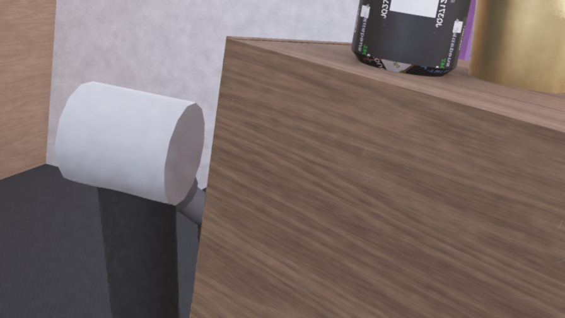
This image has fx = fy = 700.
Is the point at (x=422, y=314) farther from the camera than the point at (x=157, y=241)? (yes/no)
No.
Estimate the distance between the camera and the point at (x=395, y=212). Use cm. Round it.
34
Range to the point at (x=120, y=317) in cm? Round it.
59
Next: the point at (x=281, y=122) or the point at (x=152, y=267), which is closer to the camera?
point at (x=281, y=122)
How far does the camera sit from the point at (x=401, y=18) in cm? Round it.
37
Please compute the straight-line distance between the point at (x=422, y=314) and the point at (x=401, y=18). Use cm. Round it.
15
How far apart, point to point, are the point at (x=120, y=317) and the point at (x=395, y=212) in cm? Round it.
33
